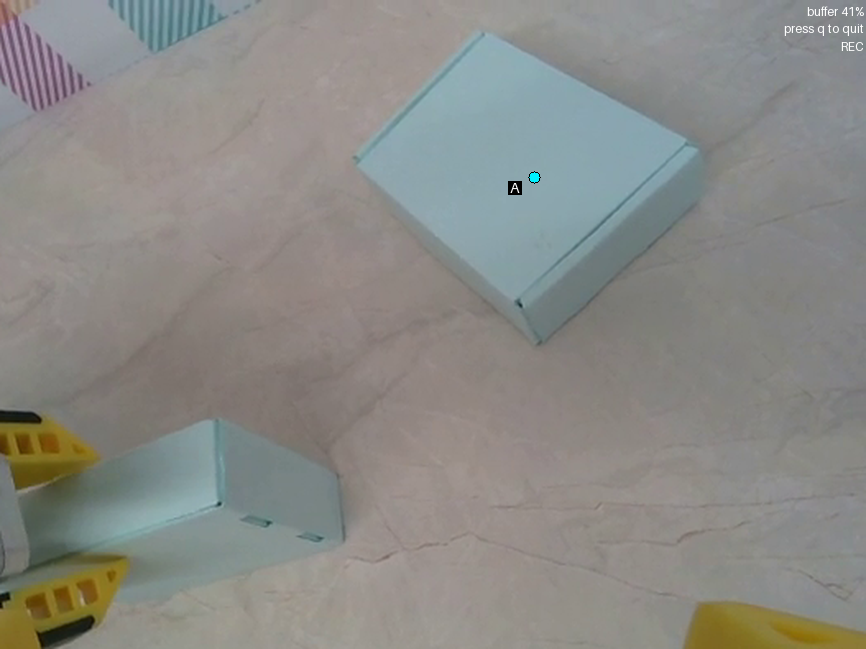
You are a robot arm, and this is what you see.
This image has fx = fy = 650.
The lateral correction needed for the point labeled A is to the right.
